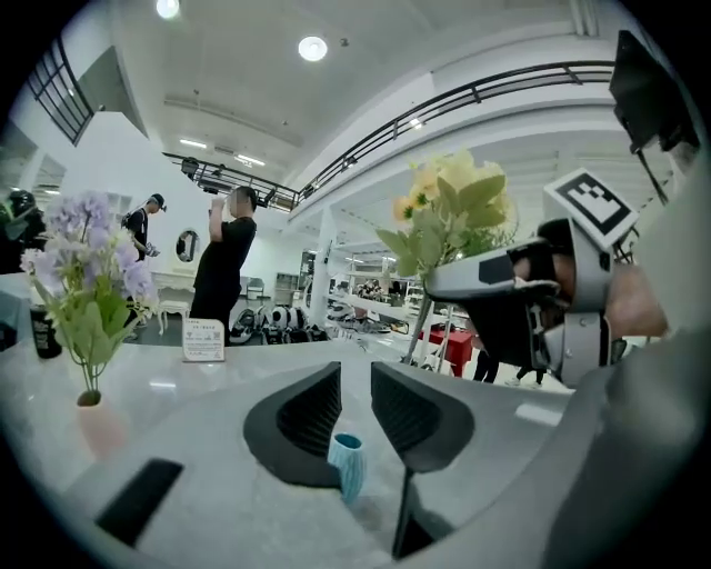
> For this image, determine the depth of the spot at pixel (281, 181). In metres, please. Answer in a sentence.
The scene depth at the spot at pixel (281, 181) is 6.96 m.
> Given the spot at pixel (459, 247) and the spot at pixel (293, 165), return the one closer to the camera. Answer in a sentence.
Comparing how far the spot at pixel (459, 247) and the spot at pixel (293, 165) are from the camera, the nearer is the spot at pixel (459, 247).
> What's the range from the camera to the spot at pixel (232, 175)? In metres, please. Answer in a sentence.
The camera is separated from the spot at pixel (232, 175) by 3.92 m.
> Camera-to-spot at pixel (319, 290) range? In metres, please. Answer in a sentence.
From the viewpoint of this photo, the spot at pixel (319, 290) is 2.94 m away.
